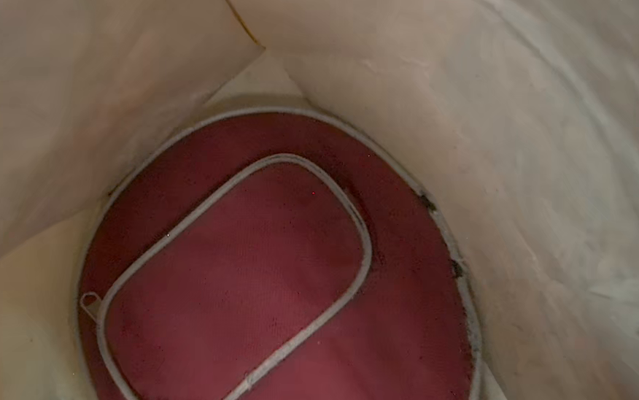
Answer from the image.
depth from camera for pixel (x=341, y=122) 10.7 inches
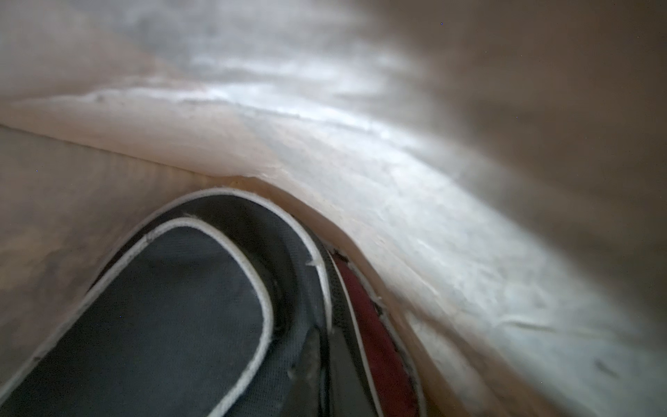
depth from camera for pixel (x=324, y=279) 3.6 inches
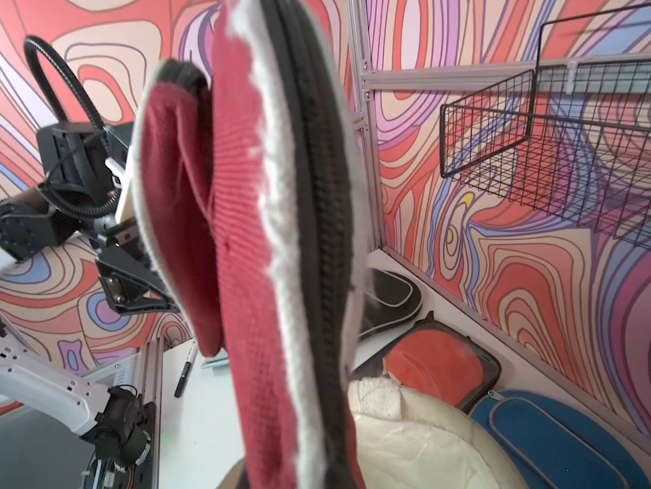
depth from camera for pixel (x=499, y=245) 24.5 inches
